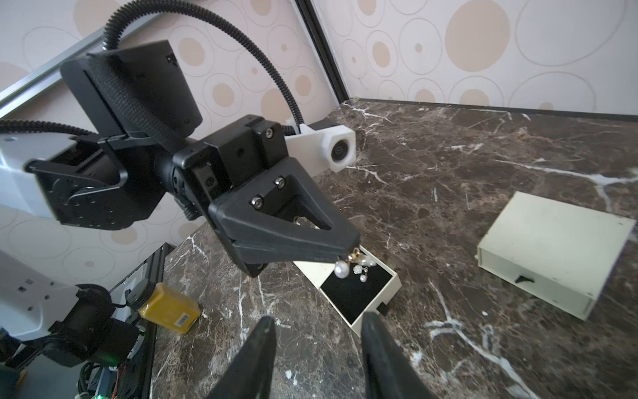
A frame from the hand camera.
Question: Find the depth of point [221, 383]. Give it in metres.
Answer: About 0.061 metres from the camera.

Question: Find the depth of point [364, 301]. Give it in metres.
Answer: About 0.257 metres from the camera.

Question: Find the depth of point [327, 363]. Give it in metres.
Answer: About 0.255 metres from the camera.

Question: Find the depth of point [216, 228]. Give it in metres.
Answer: About 0.153 metres from the camera.

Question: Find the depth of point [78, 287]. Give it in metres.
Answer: About 0.398 metres from the camera.

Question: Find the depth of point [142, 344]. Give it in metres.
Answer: About 0.417 metres from the camera.

